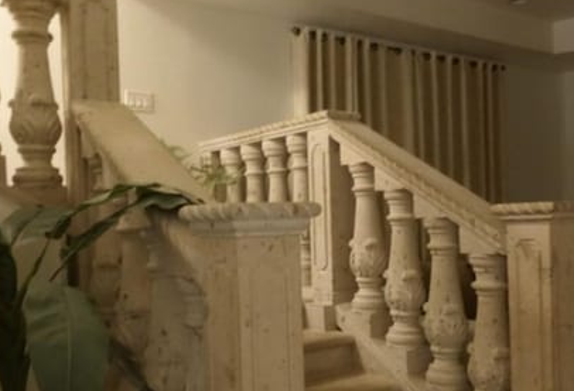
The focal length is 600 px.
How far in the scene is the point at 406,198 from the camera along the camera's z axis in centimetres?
210

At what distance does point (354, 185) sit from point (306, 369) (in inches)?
28.6

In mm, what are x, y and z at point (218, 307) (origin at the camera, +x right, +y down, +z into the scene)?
(-139, 228, 1210)

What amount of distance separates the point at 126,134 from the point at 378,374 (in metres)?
1.27

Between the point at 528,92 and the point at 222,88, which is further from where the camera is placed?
the point at 528,92

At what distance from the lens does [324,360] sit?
7.40 ft

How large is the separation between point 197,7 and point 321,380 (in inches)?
94.3

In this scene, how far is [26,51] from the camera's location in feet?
5.94

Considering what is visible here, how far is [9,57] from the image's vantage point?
2.97m

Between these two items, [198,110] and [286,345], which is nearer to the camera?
[286,345]

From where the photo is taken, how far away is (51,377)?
100cm

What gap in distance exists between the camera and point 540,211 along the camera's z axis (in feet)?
5.53

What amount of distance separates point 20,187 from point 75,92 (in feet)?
1.10

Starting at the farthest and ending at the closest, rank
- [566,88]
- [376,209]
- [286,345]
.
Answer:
[566,88], [376,209], [286,345]

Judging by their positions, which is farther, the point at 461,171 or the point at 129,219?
the point at 461,171

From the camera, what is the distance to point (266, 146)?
2.67 meters

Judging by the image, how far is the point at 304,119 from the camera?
98.0 inches

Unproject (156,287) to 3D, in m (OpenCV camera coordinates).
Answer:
(-0.31, 0.22, 1.44)

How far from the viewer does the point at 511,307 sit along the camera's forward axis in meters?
1.77

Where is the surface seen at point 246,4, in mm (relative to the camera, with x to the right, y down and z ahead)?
(-241, -1146, 3676)

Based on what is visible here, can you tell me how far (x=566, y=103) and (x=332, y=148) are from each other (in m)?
3.95

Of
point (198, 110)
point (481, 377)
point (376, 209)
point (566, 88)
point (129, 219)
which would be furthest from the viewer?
point (566, 88)

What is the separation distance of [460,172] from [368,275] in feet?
8.50
